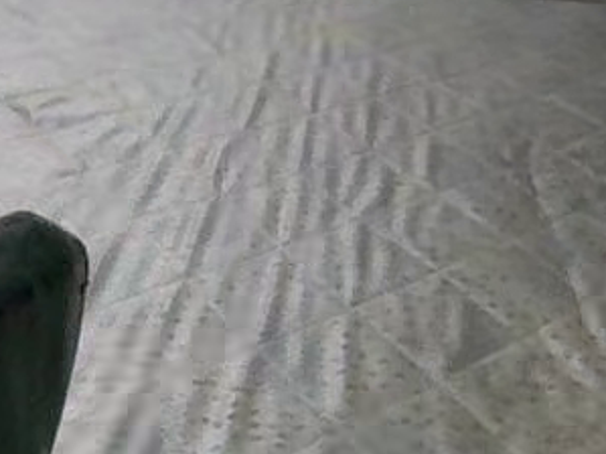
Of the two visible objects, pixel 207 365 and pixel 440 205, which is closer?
pixel 207 365

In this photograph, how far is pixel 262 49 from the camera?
3.568 ft

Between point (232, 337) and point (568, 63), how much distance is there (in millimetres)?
698

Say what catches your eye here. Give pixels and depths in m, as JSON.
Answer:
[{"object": "quilted mattress", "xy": [351, 252], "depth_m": 0.750}]

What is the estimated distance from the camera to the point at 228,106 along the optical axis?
955 millimetres

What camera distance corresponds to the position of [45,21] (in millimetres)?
1112

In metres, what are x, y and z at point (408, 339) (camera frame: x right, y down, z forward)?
(0.085, 0.090, 0.666)

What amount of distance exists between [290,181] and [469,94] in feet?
1.024

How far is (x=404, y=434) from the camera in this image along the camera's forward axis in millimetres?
588

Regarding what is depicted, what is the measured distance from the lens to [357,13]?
121.8 centimetres

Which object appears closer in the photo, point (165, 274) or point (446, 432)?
point (446, 432)

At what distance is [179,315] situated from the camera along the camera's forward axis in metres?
0.666

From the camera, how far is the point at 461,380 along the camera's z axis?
63.6 cm

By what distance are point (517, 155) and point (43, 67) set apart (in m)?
0.570

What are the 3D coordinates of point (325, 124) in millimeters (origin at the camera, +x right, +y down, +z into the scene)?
(26, -116, 937)

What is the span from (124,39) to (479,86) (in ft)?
1.517

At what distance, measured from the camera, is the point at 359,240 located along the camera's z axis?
2.521 feet

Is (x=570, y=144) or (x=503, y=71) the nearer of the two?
(x=570, y=144)
